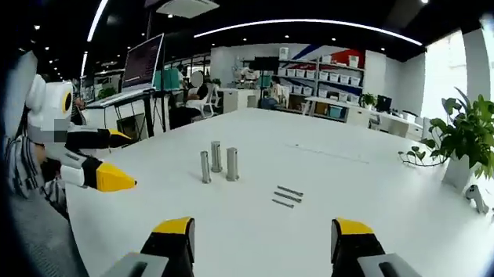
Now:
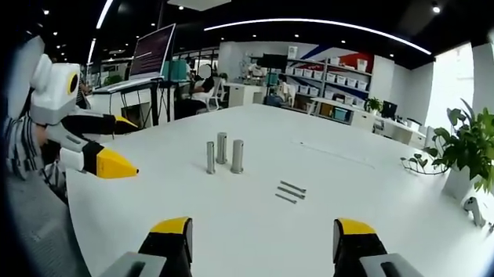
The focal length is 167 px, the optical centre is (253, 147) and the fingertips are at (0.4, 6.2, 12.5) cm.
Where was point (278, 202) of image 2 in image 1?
[275, 207]
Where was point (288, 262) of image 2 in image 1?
[287, 266]
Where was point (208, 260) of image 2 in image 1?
[208, 267]
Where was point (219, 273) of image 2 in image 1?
out of view
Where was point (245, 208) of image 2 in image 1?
[242, 215]
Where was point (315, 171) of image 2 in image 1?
[311, 173]
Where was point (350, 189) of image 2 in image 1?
[347, 189]
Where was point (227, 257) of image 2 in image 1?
[227, 263]
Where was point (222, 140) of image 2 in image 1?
[215, 149]
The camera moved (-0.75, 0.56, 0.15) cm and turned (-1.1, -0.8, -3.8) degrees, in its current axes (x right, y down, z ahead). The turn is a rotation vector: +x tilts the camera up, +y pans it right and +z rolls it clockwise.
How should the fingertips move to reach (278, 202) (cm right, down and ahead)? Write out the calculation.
Match in image 1: (275, 207)
Lens distortion: small
Without the rotation = (275, 207) rotated by (1.1, 0.8, 3.8) degrees = (273, 205)
Disparity in x = 273 - 278 = -5 px, too small to triangulate
Estimated depth: about 25.5 cm
Right of the camera: about 3.9 cm
Down from the camera: about 8.8 cm
From the fingertips = (right, down, depth) - fingertips = (3.9, 8.8, 25.5) - (0.4, 6.2, 12.5) = (3.5, 2.6, 13.0) cm
If I closed now, would that point be between the fingertips? no
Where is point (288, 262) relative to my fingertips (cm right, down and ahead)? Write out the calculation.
Match in image 1: (287, 266)
Lens distortion: too large to triangulate
Estimated depth: about 15.3 cm
Right of the camera: about 4.0 cm
Down from the camera: about 13.1 cm
From the fingertips = (right, down, depth) - fingertips = (4.0, 13.1, 15.3) - (0.4, 6.2, 12.5) = (3.6, 6.9, 2.8) cm
If I closed now, would that point be between the fingertips? no
